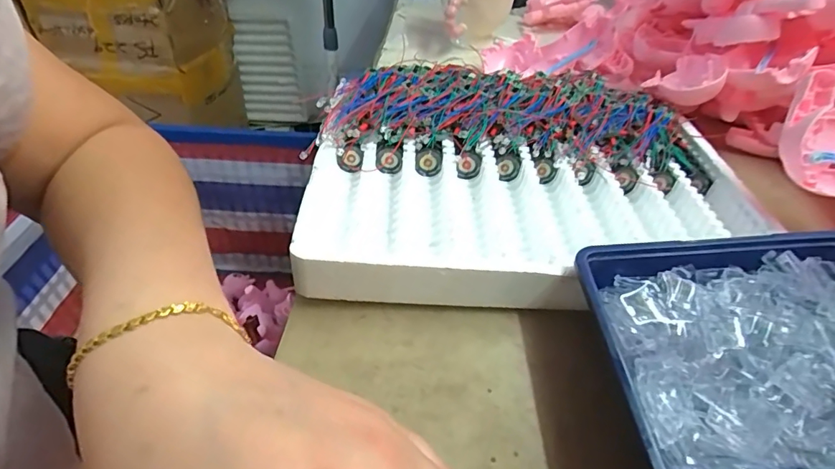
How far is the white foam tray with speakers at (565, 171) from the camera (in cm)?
38.9
